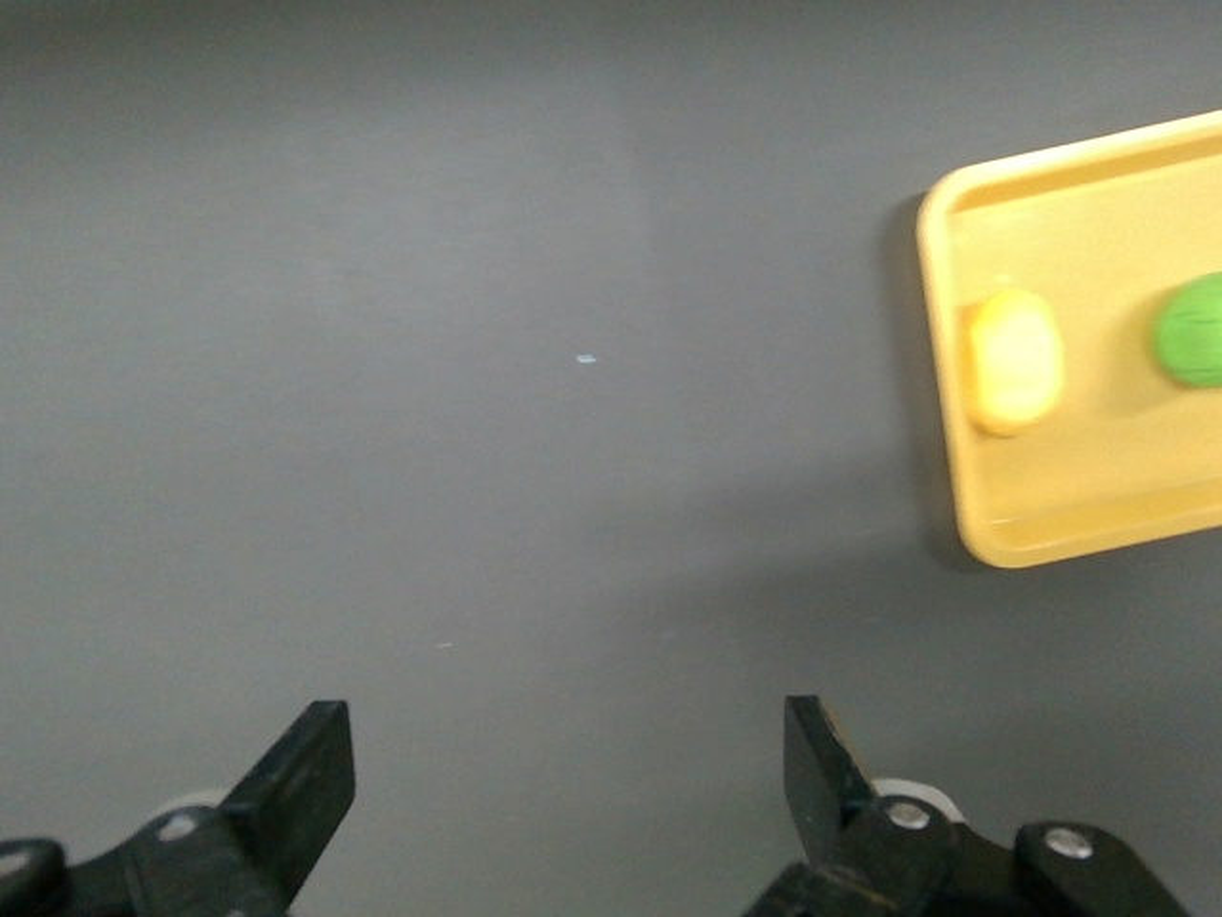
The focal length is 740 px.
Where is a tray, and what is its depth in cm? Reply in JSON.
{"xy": [1100, 224], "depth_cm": 48.6}
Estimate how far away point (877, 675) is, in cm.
53.8
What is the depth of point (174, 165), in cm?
47.1
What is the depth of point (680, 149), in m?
0.476
